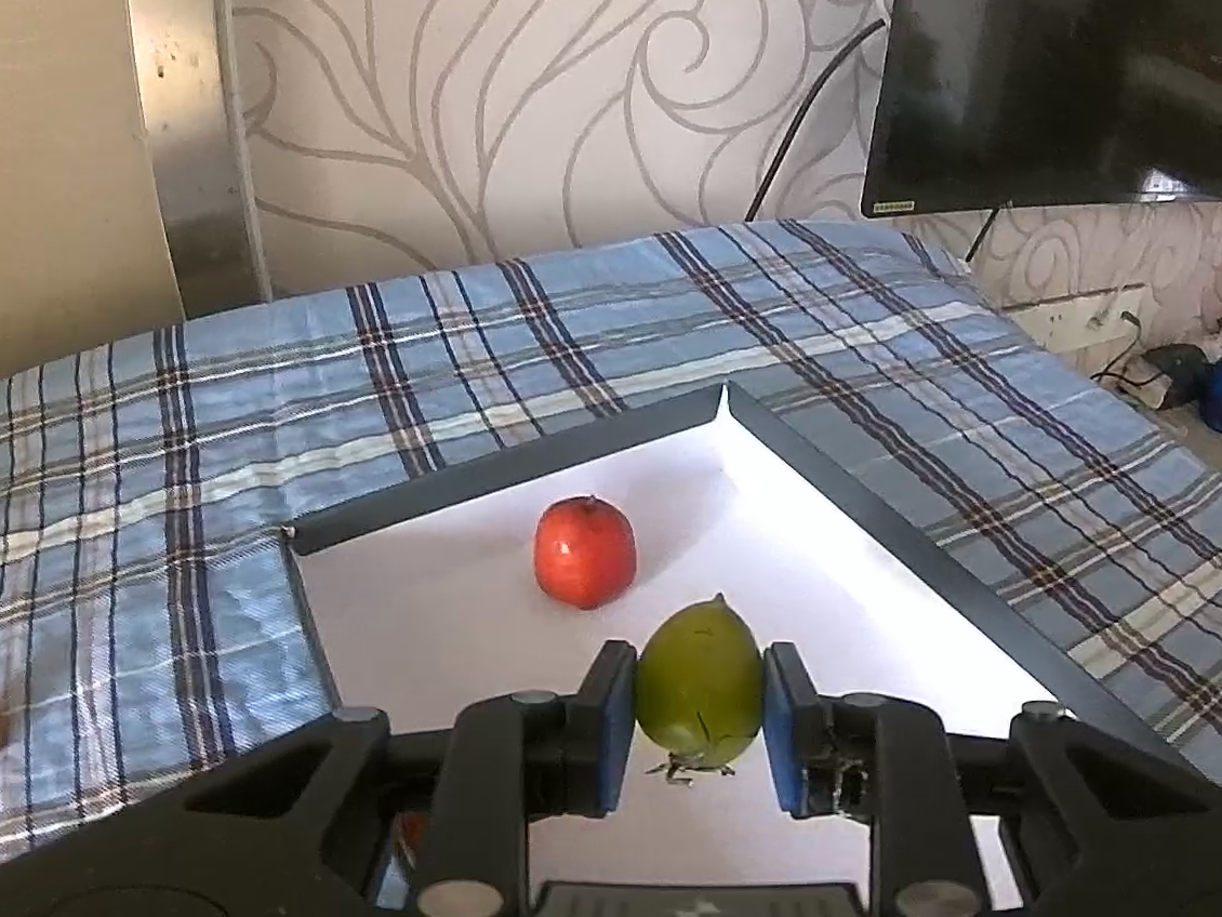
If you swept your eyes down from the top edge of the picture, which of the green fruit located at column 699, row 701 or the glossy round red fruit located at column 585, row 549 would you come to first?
the glossy round red fruit

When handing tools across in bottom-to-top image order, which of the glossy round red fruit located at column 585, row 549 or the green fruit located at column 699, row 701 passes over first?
the green fruit

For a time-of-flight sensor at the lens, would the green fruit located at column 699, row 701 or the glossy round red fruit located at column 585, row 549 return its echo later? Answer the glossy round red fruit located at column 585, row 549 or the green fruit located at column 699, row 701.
the glossy round red fruit

